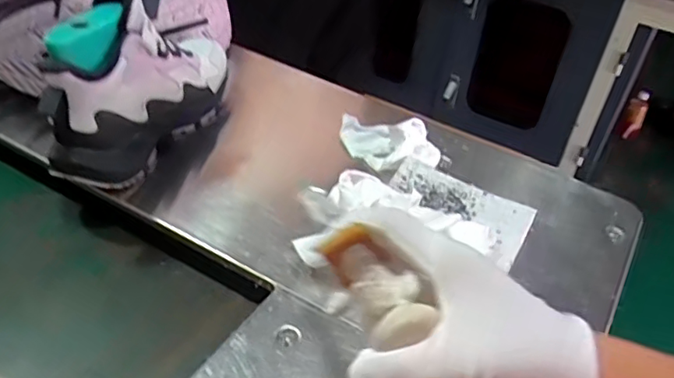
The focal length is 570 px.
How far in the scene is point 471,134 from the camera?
71.05 inches

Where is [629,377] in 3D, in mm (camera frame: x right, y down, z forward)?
(145, 94, 269)

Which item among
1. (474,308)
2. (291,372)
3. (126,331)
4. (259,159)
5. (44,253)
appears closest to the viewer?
(474,308)

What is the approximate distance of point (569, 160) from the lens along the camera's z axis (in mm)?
1618

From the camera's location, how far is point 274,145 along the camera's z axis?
69.5cm

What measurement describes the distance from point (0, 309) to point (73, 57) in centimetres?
20.5

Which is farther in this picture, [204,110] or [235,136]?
[235,136]

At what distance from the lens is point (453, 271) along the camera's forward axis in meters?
0.274

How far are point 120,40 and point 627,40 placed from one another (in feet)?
4.368

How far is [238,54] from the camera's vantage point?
728 mm

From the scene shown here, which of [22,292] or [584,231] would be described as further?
[584,231]

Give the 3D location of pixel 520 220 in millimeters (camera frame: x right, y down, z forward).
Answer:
(164, 28, 499)

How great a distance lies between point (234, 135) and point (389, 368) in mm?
504

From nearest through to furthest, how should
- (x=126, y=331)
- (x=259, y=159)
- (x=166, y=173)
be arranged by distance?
(x=126, y=331), (x=166, y=173), (x=259, y=159)

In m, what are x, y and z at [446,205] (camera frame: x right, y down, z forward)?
(0.099, 0.015, 0.507)

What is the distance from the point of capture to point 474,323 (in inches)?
10.14

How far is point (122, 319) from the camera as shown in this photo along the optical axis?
0.459m

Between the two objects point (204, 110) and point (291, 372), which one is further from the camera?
point (204, 110)

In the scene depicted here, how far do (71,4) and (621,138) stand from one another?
2018 millimetres

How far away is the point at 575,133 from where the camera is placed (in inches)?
65.96

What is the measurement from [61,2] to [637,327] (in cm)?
198.0

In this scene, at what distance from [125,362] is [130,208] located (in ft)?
0.458

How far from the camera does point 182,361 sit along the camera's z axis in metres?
0.426
